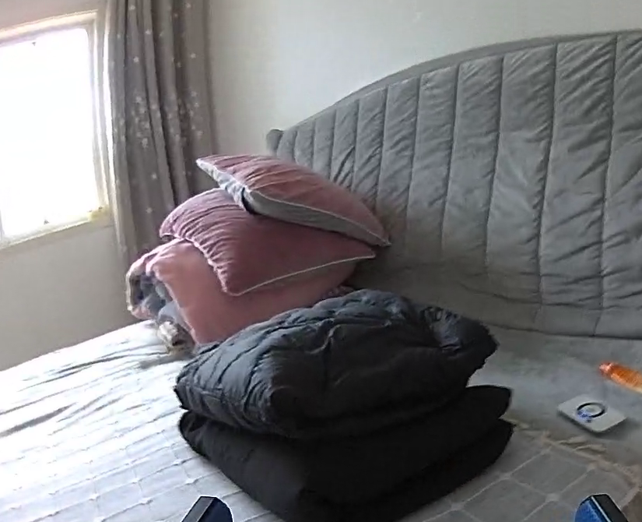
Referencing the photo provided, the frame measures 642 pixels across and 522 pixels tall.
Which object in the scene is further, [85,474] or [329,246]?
[329,246]

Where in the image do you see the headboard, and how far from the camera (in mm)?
(559, 189), 909 mm

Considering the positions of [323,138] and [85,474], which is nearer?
[85,474]

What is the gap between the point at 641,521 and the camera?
0.388 m

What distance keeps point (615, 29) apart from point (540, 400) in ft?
2.681

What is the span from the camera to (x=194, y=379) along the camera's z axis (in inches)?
25.11

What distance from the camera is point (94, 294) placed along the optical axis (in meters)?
2.715

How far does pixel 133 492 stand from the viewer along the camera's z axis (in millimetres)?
593

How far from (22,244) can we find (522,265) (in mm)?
2676

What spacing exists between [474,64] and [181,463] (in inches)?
42.63

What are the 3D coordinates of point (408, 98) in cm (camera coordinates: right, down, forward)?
(22.6, -46.9, 131.8)

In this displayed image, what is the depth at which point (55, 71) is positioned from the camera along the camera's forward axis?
2624 millimetres

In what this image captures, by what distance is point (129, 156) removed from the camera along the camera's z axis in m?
2.649

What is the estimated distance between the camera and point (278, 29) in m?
2.103

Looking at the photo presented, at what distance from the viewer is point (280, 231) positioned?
1.247 m

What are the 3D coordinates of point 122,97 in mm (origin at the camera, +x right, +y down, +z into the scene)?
(-1191, -1007, 2613)

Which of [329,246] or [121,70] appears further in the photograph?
[121,70]

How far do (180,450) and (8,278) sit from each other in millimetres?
2410

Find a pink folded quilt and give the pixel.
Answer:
(163, 290)
